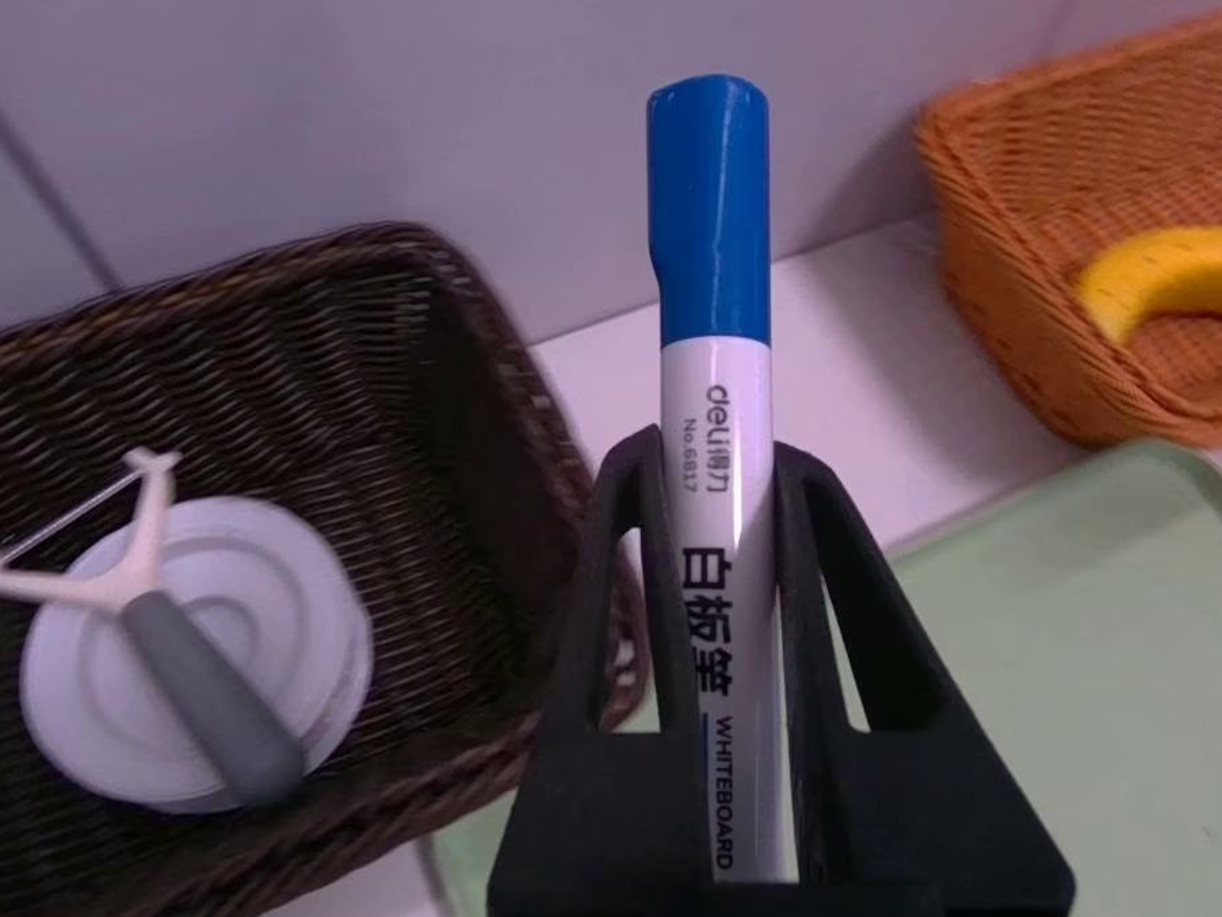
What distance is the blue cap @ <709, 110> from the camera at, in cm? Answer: ~11 cm
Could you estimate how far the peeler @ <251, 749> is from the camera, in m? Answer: ~0.27 m
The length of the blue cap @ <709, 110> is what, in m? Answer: ~0.03 m
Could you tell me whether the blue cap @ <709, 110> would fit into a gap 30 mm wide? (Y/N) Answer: Y
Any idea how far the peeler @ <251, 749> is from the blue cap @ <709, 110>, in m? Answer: ~0.24 m
